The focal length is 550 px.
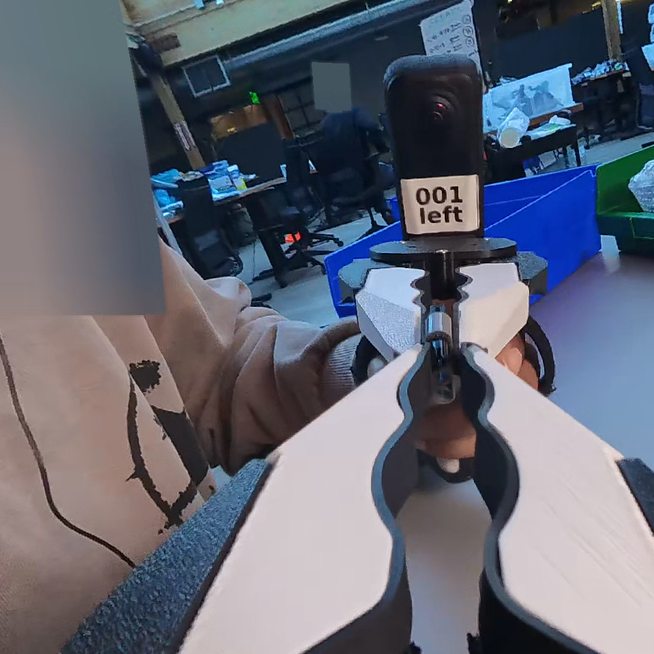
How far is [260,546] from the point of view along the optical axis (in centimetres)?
7.9

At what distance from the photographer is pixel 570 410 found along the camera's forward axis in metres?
0.35

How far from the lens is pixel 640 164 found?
0.62 meters

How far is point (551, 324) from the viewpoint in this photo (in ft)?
1.65
